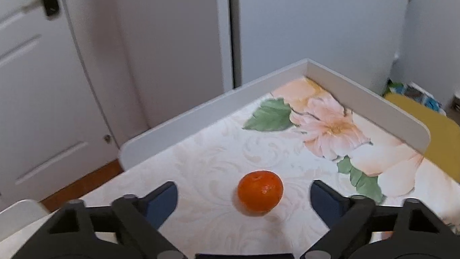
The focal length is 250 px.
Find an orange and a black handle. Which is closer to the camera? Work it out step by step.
Orange: pixel (259, 189), depth ≈ 19.8 cm
Black handle: pixel (52, 3), depth ≈ 63.8 cm
Comparison: 19.8 < 63.8
Answer: orange
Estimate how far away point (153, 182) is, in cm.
23.4
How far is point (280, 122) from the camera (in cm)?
29.8
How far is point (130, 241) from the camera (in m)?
0.07
